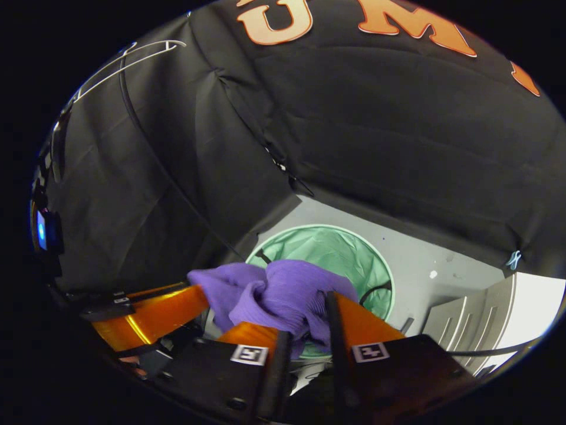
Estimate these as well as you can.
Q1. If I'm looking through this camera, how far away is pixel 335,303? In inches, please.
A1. 4 inches

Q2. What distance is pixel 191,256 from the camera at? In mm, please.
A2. 1034 millimeters

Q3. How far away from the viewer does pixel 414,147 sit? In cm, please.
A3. 55 centimeters

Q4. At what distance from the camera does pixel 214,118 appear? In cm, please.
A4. 81 centimeters

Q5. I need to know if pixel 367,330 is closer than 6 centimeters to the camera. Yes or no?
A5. no

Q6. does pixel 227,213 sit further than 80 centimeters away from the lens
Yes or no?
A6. yes

